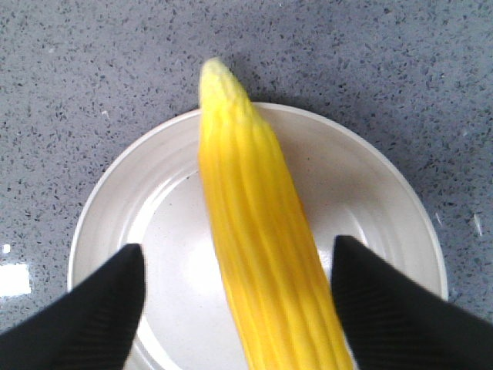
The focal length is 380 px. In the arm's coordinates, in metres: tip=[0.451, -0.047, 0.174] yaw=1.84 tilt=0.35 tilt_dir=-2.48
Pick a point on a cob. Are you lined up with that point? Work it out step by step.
Cob: at (274, 279)
Spot straight below the gripper: (246, 243)
Offset right in the picture ≈ 0.011 m
Offset up in the picture ≈ -0.010 m
Picture right, in the arm's axes = (cos(yaw), sin(yaw)) = (cos(1.84), sin(1.84)) = (-0.266, 0.964)
Picture up, in the arm's axes = (-sin(yaw), cos(yaw)) = (-0.964, -0.266)
Move = offset right × picture right + offset up × picture up = 0.011 × (-0.266, 0.964) + (-0.010) × (-0.964, -0.266) = (0.007, 0.013) m
Goal = tip + move = (0.451, -0.047) + (0.007, 0.013) = (0.458, -0.034) m
Distance to move = √(0.007² + 0.013²) = 0.015 m
Lined up (within 0.02 m)? 0.015 < 0.02, so yes
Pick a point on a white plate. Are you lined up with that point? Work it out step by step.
White plate: at (146, 202)
Spot straight below the gripper: (246, 243)
Offset right in the picture ≈ -0.064 m
Offset up in the picture ≈ 0.004 m
Picture right, in the arm's axes = (cos(yaw), sin(yaw)) = (cos(1.84), sin(1.84)) = (-0.266, 0.964)
Picture up, in the arm's axes = (-sin(yaw), cos(yaw)) = (-0.964, -0.266)
Move = offset right × picture right + offset up × picture up = -0.064 × (-0.266, 0.964) + 0.004 × (-0.964, -0.266) = (0.013, -0.063) m
Goal = tip + move = (0.451, -0.047) + (0.013, -0.063) = (0.464, -0.110) m
Distance to move = √(0.013² + (-0.063)²) = 0.064 m
Lined up (within 0.02 m)? 0.064 ≥ 0.02, so no
